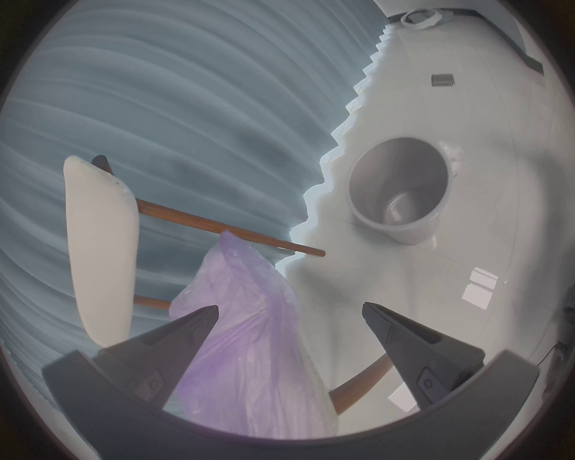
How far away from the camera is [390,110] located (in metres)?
0.528

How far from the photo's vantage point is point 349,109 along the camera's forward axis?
2.354 feet

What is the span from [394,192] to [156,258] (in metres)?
0.836

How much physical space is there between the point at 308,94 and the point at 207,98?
0.479 meters

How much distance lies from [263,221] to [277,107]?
19.32 inches

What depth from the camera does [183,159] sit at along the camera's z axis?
1.228ft

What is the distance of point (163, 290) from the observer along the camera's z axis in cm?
46.0

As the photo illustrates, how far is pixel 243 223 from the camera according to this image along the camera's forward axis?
59.8 centimetres

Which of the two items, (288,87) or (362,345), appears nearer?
(362,345)

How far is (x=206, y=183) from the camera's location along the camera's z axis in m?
0.468

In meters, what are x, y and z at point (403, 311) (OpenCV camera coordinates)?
(0.335, 0.232, 0.349)

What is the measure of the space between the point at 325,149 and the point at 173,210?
716mm

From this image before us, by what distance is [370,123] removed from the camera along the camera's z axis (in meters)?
0.610

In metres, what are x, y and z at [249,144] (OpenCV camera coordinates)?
(-0.139, -0.319, 0.517)

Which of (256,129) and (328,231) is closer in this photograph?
(256,129)

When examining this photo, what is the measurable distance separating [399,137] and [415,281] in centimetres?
38.3

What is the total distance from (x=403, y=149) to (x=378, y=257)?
12.97 inches

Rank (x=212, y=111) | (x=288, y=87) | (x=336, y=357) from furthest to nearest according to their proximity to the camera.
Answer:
(x=288, y=87) → (x=336, y=357) → (x=212, y=111)

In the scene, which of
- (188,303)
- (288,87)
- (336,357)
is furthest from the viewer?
(288,87)

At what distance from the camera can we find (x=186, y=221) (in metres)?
0.304

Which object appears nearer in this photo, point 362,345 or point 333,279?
point 362,345

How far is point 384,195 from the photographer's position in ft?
1.440

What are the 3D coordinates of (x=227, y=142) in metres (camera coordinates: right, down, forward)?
(-0.221, -0.324, 0.500)
